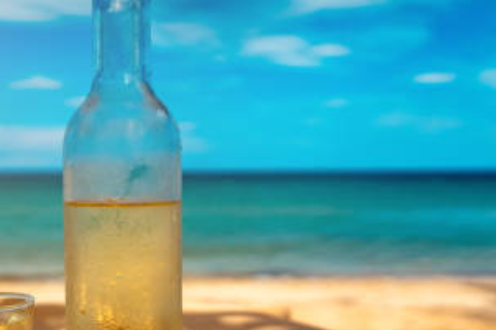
Let me know the depth of the white wine at column 124, row 306. (Unit: metres) Number only. 0.390
Could you work out the distance between the white wine at column 124, row 306 and the bottle neck at column 120, row 36? (Unit: metres) Number only. 0.159
Quick check: how far is point column 109, row 146 from the bottle shoulder at column 122, row 120? (Unit: metres) Number only. 0.017
Estimate the camera's range to the bottle shoulder. (Unit: metres) Number only. 0.398
So is point column 109, row 146 further from the camera than 0.2 m, would you say? (yes/no) yes
depth from camera for the bottle neck
(Unit: metres) Number only. 0.406
In this image, is point column 142, row 296 over 0.7 m away from the camera? (yes/no) no
distance camera point column 128, row 240
(Unit: metres) Number only. 0.392
